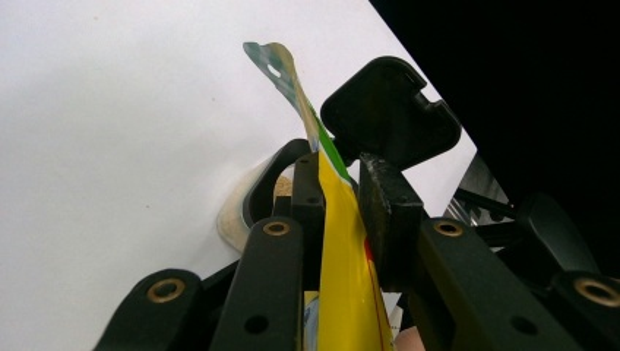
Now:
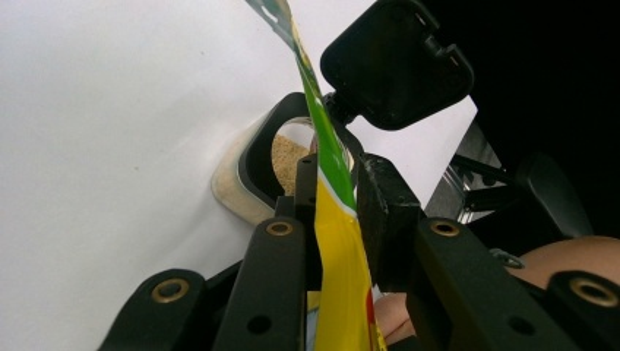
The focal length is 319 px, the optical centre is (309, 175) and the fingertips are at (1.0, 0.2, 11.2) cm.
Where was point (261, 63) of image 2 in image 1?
[266, 111]
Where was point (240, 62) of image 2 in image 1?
[247, 108]
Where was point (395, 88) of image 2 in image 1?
[390, 136]
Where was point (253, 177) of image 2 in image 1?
[256, 218]
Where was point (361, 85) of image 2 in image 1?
[359, 132]
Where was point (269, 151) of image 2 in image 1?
[272, 193]
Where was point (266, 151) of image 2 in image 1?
[269, 194]
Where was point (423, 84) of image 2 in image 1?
[415, 133]
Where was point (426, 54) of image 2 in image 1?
[416, 108]
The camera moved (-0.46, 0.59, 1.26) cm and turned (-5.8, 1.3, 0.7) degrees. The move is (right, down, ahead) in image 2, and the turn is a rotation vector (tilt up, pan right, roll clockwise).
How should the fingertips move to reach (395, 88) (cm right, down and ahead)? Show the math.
Match in image 1: (390, 136)
Lens distortion: small
Corrected for the turn = (390, 136) rotated by (5.8, -1.3, -0.7) degrees = (383, 102)
Disparity in y = 102 - 88 = 14 px
Pixels from centre = 102 - 175 = -73 px
Depth = (focal length * move down - pixels from centre * move ahead) / disparity = (319 * 0.59 - (-73) * 1.26) / 14 = (188.21 - (-91.98)) / 14 = 280.19 / 14 = 20.0 cm
Right of the camera = (x - centre x) * depth / focal length = (395 - 309) * 20.0 / 319 = 5.4 cm
Down from the camera = (y - centre y) * depth / focal length = (88 - 175) * 20.0 / 319 = -5.5 cm
Offset = (right, down, depth) - fingertips = (5.4, -5.5, 20.0) - (1.0, 0.2, 11.2) = (4.4, -5.7, 8.8) cm
Between the fingers? no
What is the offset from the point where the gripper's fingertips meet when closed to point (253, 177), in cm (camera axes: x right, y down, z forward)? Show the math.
Match in image 1: (256, 218)
Lens distortion: small
Corrected for the turn = (256, 218) rotated by (5.8, -1.3, -0.7) degrees = (249, 186)
Disparity in y = 186 - 177 = 9 px, too small to triangulate
Estimated depth: about 18.1 cm
Right of the camera = (x - centre x) * depth / focal length = (253 - 309) * 18.1 / 319 = -3.2 cm
Down from the camera = (y - centre y) * depth / focal length = (177 - 175) * 18.1 / 319 = 0.1 cm
Offset = (right, down, depth) - fingertips = (-3.2, 0.1, 18.1) - (1.0, 0.2, 11.2) = (-4.2, -0.1, 6.9) cm
Between the fingers? no
